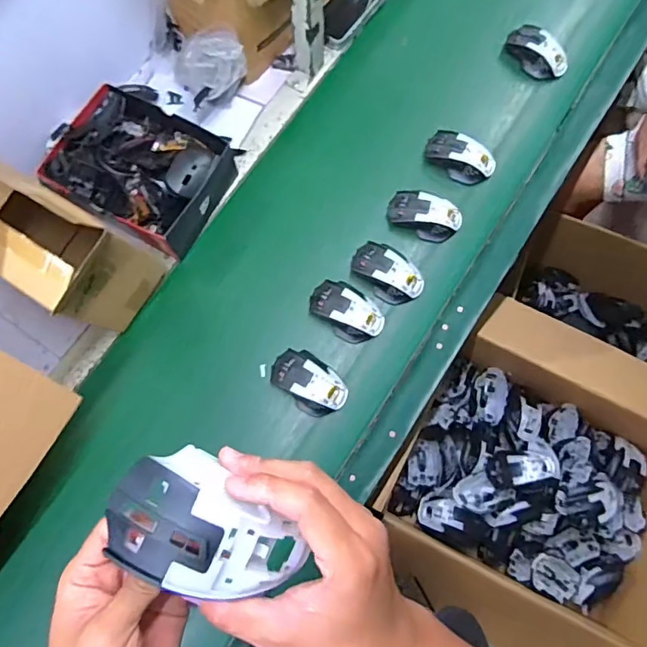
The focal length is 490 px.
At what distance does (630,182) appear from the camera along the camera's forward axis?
1059 mm

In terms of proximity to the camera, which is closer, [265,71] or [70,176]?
[70,176]

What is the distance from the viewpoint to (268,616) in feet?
0.885

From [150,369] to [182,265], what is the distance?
175mm

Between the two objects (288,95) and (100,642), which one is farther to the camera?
(288,95)

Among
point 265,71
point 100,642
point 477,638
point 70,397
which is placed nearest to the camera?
point 100,642

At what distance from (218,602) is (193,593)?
0.018 m

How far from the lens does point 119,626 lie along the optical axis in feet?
0.897

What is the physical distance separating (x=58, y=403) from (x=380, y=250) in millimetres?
498

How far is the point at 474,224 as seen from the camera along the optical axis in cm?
81.2

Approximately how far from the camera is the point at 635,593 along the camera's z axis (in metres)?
0.899

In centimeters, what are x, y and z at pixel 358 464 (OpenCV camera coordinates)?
(5.1, 20.7, 72.3)

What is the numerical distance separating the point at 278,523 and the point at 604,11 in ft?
3.587

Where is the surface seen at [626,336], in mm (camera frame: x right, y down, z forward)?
(858, 37, 1403)

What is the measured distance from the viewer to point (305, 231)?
80.3 cm

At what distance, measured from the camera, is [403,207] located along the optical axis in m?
0.799

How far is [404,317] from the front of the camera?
77.7cm

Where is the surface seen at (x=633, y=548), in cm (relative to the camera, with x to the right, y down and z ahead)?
(58.3, 42.3, 93.0)

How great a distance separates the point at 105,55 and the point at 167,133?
17.4 cm

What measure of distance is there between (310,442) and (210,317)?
254 mm

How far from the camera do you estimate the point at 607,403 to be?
0.962m

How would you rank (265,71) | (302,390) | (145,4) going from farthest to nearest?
(265,71) > (145,4) > (302,390)

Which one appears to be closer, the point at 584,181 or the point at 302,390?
the point at 302,390
